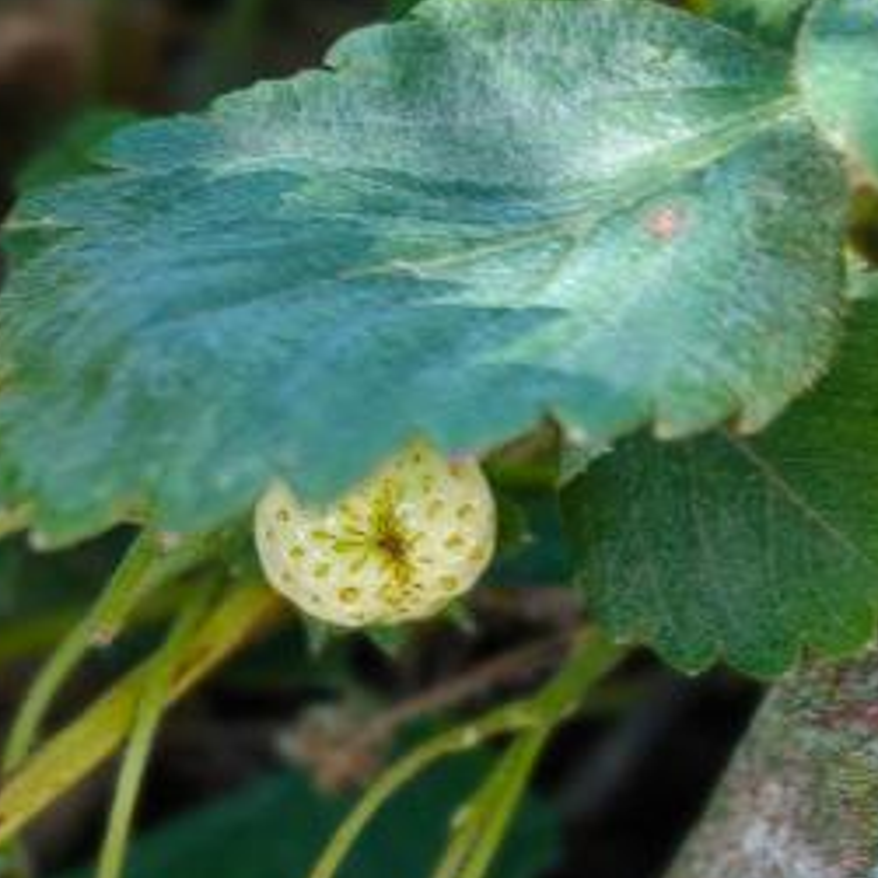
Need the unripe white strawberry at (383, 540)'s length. Approximately 0.015 m.
